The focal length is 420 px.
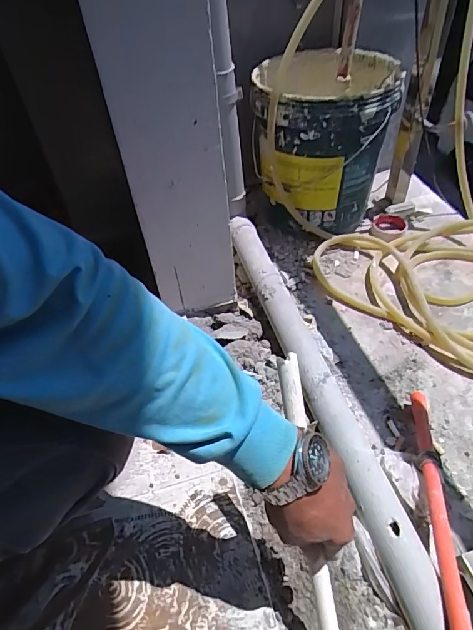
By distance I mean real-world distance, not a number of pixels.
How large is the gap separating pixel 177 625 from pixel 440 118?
1.057 m

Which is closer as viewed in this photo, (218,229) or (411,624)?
(411,624)

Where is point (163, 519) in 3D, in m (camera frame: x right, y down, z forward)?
(-0.099, 0.278, 0.549)

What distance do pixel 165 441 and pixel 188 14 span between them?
1.649 feet

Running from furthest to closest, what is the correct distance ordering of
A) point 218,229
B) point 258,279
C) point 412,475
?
point 258,279
point 218,229
point 412,475

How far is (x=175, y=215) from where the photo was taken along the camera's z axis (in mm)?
675

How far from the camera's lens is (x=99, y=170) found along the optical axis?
966 millimetres

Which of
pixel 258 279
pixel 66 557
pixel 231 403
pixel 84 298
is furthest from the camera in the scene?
pixel 258 279

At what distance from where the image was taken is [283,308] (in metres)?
0.767

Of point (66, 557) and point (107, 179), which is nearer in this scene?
point (66, 557)

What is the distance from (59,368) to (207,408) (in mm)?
112

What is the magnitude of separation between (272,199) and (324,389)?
0.537 meters

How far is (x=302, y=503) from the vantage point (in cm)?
34.5

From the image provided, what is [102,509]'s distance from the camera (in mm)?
561

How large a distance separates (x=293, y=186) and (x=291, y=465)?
0.725 m

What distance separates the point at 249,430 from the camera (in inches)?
12.52

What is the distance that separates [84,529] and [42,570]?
6.5cm

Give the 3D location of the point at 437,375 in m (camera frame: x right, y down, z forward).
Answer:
(0.361, 0.109, 0.751)

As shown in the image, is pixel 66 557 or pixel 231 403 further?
pixel 66 557

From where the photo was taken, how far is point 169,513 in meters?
0.555

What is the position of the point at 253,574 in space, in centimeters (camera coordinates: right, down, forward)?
(2.0, 32.2, 49.8)

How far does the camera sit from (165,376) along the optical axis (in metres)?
0.307

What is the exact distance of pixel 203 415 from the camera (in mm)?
319
